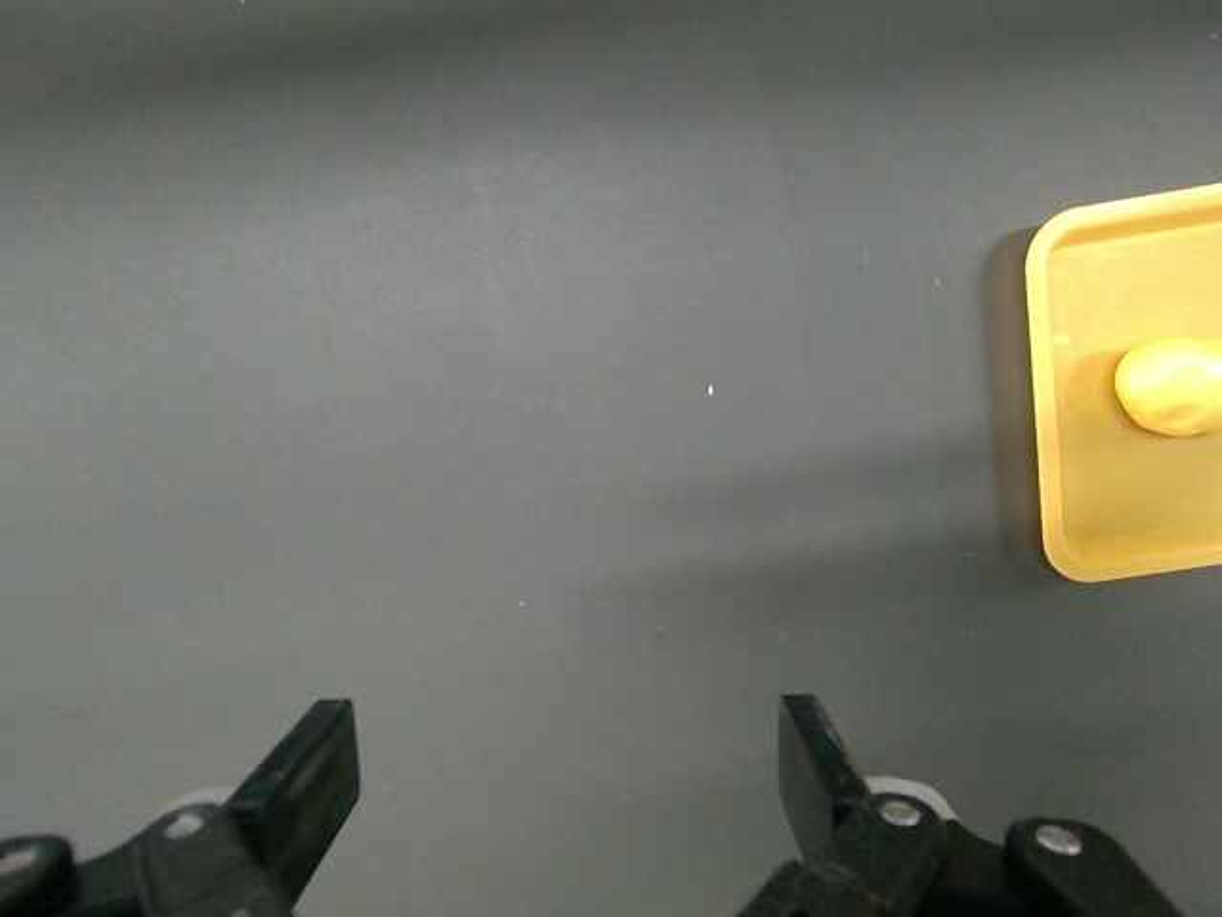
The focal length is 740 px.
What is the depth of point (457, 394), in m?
0.55
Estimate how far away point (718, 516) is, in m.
0.56
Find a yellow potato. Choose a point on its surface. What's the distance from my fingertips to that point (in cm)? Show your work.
Where the fingertips would meet: at (570, 746), depth ≈ 16.4 cm
Yellow potato: at (1169, 381), depth ≈ 49.2 cm
Forward = object depth - fingertip depth = 49.2 - 16.4 = 32.8 cm
Right of the fingertips ≈ 38.1 cm
Down from the fingertips ≈ -12.0 cm
Straight-line distance = √(forward² + right² + down²) = √(32.8² + 38.1² + (-12.0)²) = 51.7 cm
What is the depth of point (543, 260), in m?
0.53
